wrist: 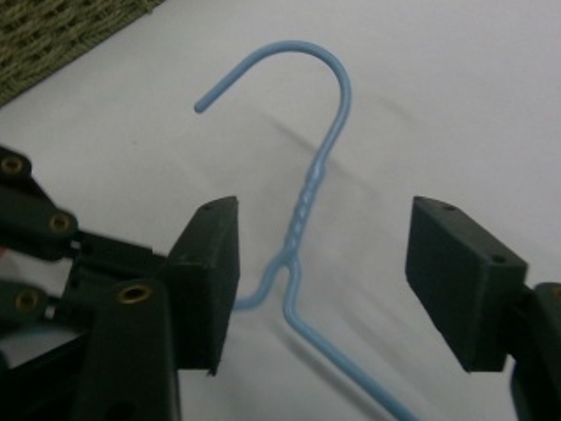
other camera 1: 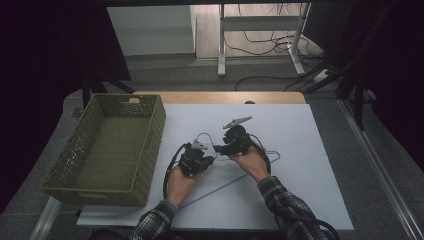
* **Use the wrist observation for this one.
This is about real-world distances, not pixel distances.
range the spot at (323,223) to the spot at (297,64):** 0.100 m.
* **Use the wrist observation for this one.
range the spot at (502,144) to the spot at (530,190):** 0.025 m.
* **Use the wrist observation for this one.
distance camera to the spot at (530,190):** 0.162 m.
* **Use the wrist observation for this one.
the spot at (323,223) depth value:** 0.171 m.
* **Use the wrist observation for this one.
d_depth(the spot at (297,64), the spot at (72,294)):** 0.108 m.
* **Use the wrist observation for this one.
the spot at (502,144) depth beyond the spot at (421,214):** 0.080 m.
